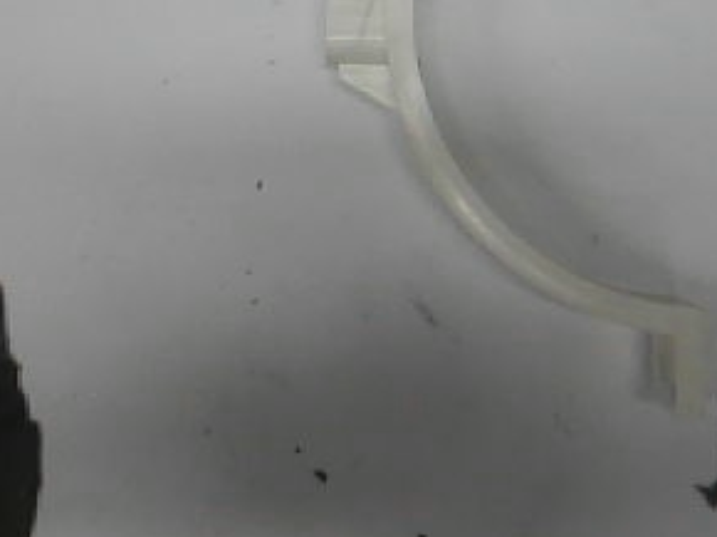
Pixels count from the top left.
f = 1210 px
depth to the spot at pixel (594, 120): 9.7 inches
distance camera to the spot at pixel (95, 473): 9.9 inches
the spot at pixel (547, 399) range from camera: 9.9 inches
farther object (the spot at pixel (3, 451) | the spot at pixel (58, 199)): the spot at pixel (58, 199)
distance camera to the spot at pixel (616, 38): 9.7 inches
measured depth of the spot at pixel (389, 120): 9.7 inches
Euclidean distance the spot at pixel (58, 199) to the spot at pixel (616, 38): 4.7 inches
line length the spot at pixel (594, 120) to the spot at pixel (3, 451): 6.3 inches
